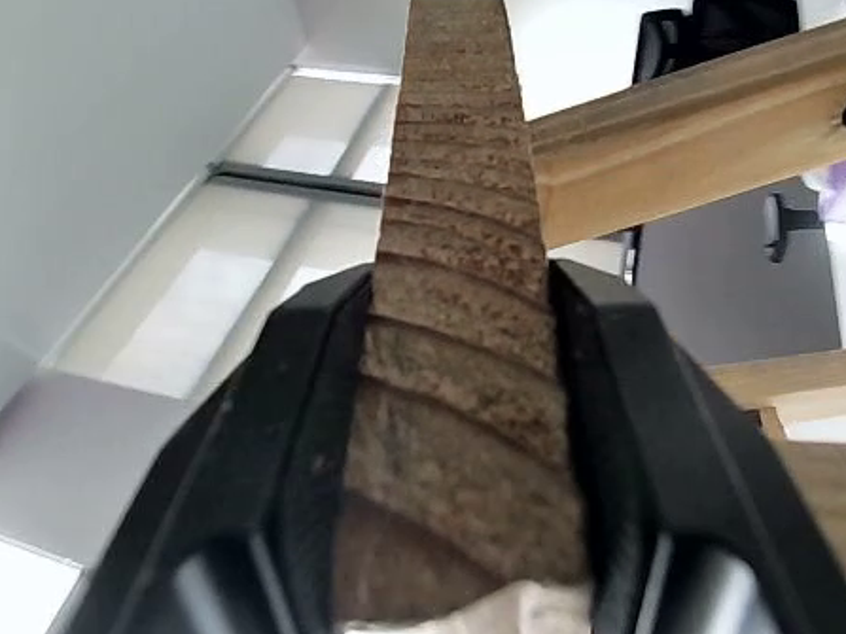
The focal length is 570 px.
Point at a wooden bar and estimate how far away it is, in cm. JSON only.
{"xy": [737, 123], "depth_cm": 16.1}
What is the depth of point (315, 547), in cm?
6.7
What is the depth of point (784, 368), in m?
0.217
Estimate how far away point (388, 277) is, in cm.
10.3
